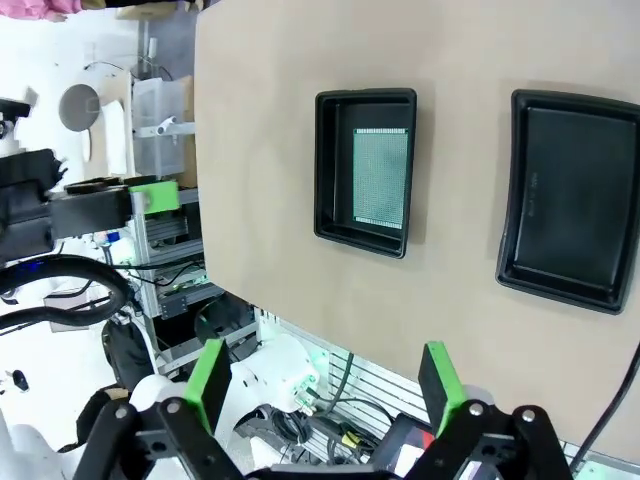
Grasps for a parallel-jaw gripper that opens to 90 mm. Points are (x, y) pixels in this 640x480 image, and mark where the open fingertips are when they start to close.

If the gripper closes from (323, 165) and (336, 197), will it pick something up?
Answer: No

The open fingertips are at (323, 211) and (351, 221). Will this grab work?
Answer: No

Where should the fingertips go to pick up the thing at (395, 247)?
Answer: [[399, 180], [432, 189]]

